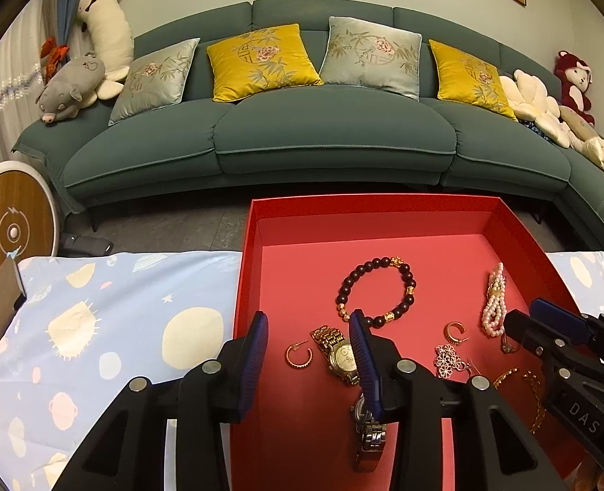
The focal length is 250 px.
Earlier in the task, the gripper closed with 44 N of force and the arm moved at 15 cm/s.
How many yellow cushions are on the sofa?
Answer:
Two
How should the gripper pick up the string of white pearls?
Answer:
Grip it gently and lift slowly so the strand doesn't snag or break.
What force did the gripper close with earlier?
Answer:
The gripper closed with 44 N of force.
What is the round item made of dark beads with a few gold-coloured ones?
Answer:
It is a beaded bracelet.
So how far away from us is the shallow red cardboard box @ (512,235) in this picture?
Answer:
Approximately 0.18 m.
